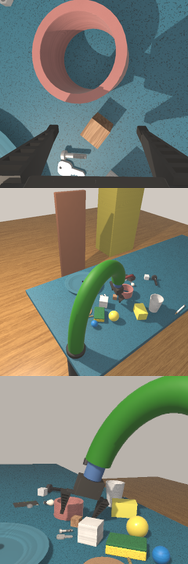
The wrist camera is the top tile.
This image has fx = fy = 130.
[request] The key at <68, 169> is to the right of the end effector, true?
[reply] no
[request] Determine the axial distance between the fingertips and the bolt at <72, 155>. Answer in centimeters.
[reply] 1.6 cm along the approach axis.
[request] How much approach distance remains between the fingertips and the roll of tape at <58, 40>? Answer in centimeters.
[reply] 3.4 cm from the fingertips.
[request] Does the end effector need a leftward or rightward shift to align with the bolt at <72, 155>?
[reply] Left.
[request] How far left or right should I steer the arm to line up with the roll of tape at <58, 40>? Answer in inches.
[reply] Roughly 1.8 in to the left.
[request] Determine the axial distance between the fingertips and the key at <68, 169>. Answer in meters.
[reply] 0.017 m along the approach axis.
